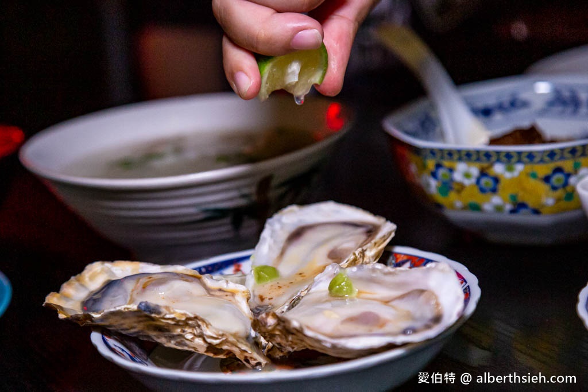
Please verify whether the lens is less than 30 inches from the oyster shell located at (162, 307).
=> Yep.
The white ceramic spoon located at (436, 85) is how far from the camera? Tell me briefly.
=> The camera is 22.2 inches from the white ceramic spoon located at (436, 85).
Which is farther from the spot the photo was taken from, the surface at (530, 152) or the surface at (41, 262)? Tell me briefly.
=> The surface at (41, 262) is the farther one.
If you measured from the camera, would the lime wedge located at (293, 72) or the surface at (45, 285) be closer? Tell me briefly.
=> The lime wedge located at (293, 72), it seems.
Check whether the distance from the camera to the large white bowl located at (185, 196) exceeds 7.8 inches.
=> Yep.
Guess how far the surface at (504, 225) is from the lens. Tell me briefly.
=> Roughly 18.5 inches from the viewpoint.
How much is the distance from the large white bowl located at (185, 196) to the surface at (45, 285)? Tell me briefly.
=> Roughly 4.0 inches.
